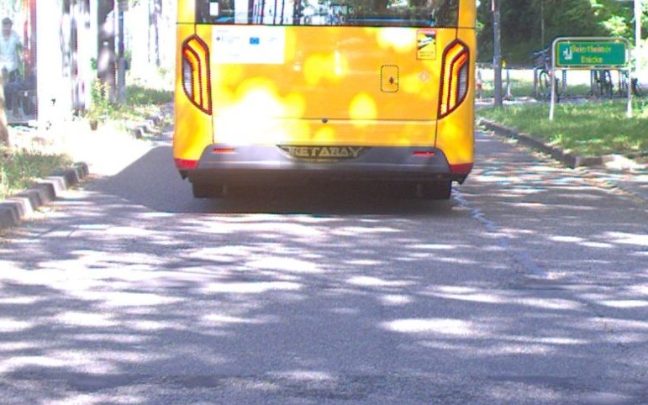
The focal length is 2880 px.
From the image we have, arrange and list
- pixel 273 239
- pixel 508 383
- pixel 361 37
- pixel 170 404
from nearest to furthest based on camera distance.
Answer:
pixel 170 404 < pixel 508 383 < pixel 273 239 < pixel 361 37

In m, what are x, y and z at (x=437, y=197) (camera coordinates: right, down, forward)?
(0.92, -0.04, 23.38)

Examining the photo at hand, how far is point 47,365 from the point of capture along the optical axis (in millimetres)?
13458

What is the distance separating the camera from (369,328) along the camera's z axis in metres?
15.3

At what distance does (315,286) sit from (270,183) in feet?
23.0

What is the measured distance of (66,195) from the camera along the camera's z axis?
25619 millimetres

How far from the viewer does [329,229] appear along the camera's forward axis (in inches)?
899

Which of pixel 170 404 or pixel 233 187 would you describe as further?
pixel 233 187

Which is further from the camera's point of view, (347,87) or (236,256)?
(347,87)

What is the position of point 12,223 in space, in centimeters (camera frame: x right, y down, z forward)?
(-232, 15, 2145)

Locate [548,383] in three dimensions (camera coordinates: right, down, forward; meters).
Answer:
(1.00, 0.81, 12.91)

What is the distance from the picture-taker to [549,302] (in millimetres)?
16841

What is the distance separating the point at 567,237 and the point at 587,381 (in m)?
9.44

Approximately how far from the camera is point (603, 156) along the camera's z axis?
112ft

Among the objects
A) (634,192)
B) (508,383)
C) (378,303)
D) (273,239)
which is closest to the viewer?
(508,383)

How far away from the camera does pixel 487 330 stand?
15452 millimetres

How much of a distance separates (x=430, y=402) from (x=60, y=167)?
673 inches

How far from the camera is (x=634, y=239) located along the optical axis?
22.1 metres

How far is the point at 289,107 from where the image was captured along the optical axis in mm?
23466

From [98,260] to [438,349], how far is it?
5.69m

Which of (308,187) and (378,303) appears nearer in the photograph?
(378,303)

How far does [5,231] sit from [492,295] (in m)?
4.66

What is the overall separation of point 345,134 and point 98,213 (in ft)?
8.36
